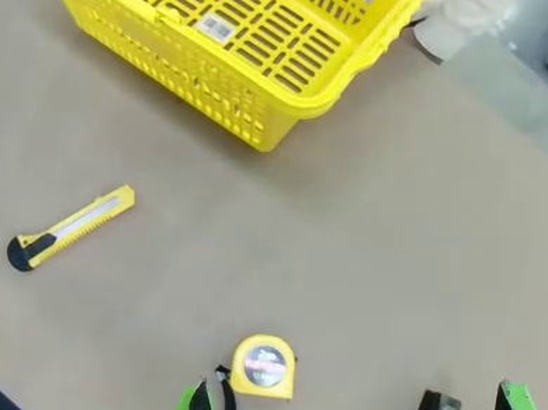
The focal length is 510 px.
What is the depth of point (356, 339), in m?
0.508
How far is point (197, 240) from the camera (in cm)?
48.7
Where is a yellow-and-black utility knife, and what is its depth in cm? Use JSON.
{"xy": [28, 249], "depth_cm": 42.5}
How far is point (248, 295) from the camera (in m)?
0.488
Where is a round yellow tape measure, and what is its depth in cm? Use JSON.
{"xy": [262, 358], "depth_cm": 45.8}
